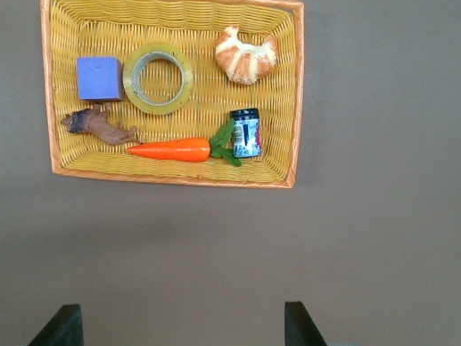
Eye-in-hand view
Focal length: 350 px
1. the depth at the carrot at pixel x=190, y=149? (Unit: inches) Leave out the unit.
22.7
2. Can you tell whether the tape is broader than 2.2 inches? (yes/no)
yes
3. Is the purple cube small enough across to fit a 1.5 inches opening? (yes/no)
no
